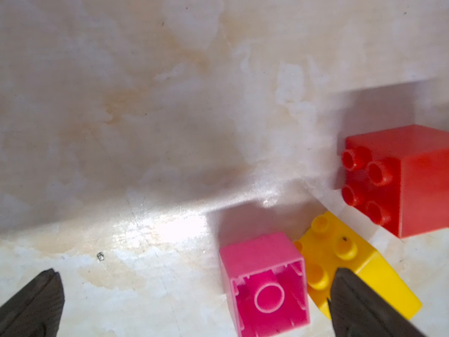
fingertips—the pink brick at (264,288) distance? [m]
0.039 metres
